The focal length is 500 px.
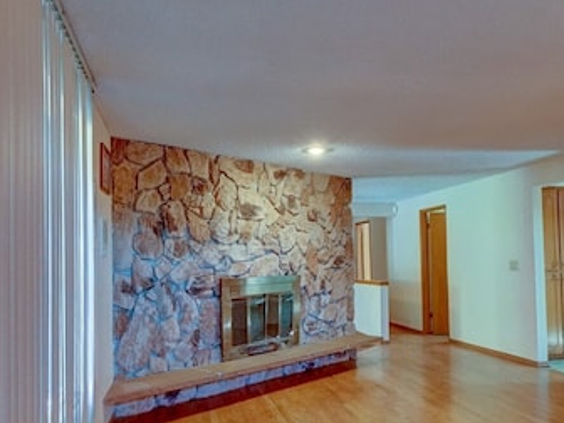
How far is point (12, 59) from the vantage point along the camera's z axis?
1.39m

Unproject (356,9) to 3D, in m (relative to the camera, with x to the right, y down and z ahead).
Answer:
(0.28, -0.76, 2.00)

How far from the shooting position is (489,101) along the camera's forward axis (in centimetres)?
321

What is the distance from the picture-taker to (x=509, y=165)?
17.8ft

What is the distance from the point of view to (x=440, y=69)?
2651mm

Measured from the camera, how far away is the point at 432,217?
7754 millimetres

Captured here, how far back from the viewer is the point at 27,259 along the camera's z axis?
150cm

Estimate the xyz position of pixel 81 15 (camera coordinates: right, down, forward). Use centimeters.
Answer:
(-79, -75, 197)

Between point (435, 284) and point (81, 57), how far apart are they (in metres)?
6.53

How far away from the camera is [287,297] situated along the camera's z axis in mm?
5033

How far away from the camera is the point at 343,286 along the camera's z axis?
5740mm

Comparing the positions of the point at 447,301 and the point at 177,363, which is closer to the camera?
the point at 177,363

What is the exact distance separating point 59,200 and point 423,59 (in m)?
1.80

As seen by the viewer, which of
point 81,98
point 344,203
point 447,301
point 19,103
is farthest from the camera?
point 447,301

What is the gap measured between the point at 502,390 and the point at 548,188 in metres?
2.51

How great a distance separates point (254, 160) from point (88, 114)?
2.35 m

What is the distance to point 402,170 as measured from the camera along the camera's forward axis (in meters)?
5.53

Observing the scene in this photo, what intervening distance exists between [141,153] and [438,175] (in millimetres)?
3508

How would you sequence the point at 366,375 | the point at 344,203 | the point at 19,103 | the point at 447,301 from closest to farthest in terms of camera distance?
the point at 19,103 → the point at 366,375 → the point at 344,203 → the point at 447,301

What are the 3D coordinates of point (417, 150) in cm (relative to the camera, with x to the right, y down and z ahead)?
(118, -52, 454)

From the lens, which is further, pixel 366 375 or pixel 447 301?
pixel 447 301

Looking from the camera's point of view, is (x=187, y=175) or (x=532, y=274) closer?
(x=187, y=175)

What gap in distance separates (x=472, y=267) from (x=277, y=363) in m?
3.23
